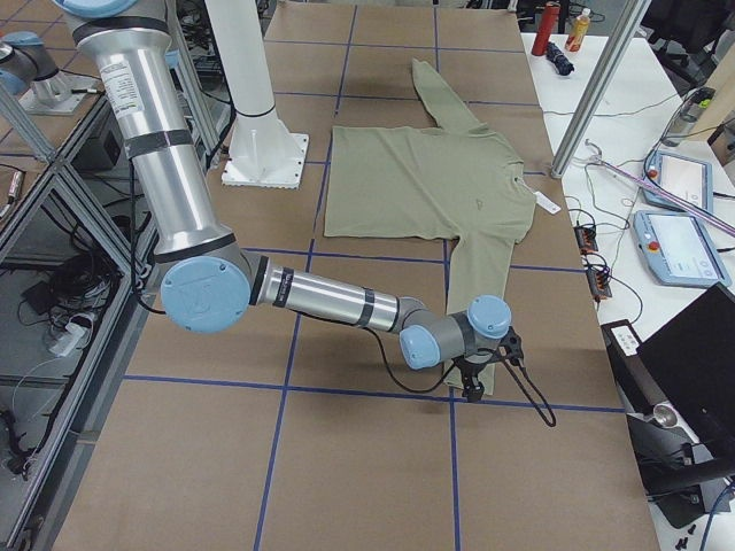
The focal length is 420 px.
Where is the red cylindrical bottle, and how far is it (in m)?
(547, 25), 1.964 m
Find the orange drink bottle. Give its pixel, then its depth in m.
(579, 30), 2.048 m
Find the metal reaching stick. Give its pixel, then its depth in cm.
(616, 172), 160.5 cm
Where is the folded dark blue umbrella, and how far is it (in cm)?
(554, 53), 204.0 cm
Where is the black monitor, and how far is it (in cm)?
(681, 377), 90.3 cm
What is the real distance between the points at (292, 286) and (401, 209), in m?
0.660
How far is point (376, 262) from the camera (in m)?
1.232
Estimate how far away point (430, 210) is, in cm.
134.9
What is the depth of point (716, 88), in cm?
155.7
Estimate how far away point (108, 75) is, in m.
0.541
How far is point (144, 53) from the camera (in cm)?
54.3
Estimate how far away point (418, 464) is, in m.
0.925
